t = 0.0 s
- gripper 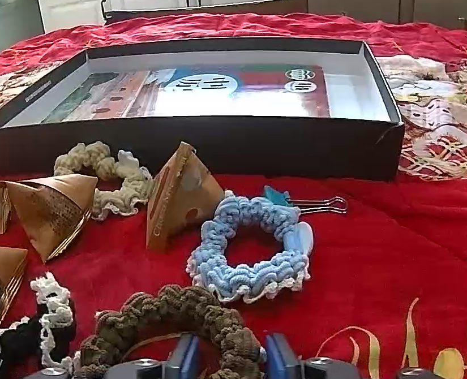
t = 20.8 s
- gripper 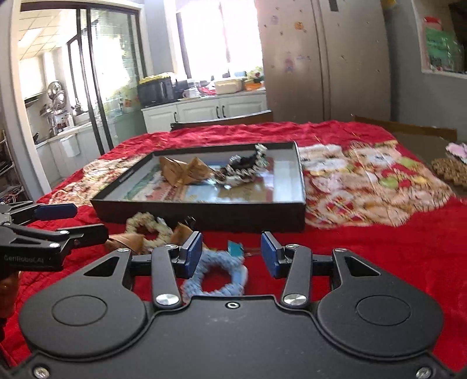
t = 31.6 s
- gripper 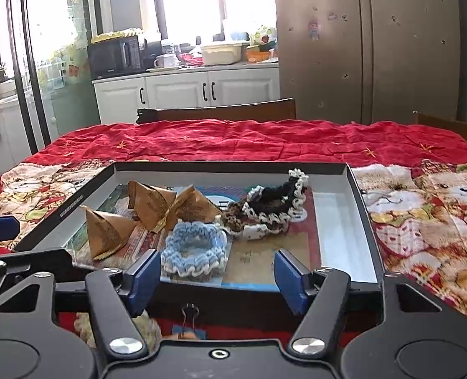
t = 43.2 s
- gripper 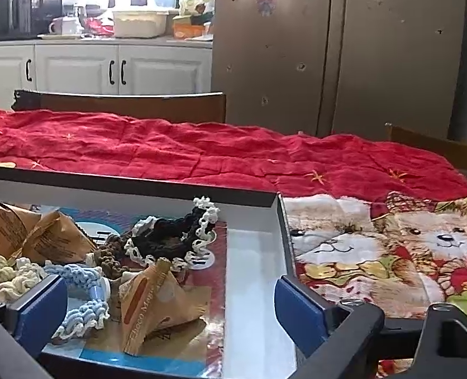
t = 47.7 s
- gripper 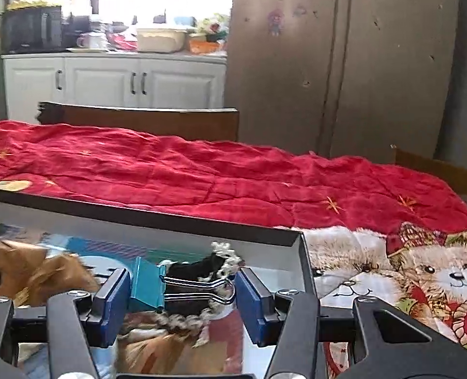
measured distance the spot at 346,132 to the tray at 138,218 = 1209 mm
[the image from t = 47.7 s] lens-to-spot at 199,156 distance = 523 mm
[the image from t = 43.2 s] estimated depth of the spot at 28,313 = 93 mm
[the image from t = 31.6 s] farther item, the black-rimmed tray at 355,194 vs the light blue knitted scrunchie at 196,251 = The black-rimmed tray
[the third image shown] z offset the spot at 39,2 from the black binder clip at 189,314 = 1333 mm
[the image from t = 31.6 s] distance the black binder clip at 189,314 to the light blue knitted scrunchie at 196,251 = 70 mm
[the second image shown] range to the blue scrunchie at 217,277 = 196 mm
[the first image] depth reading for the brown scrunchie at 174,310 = 167 mm
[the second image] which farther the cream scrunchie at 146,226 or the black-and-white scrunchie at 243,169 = The black-and-white scrunchie
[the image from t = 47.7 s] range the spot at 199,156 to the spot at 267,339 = 440 mm
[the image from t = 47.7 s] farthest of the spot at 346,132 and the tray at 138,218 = The spot at 346,132
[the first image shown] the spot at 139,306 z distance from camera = 169 mm
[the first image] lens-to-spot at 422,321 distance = 167 mm
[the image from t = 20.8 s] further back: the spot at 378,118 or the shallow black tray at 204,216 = The spot at 378,118
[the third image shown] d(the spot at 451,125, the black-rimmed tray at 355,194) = 565 mm
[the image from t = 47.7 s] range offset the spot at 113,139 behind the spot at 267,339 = 442 mm
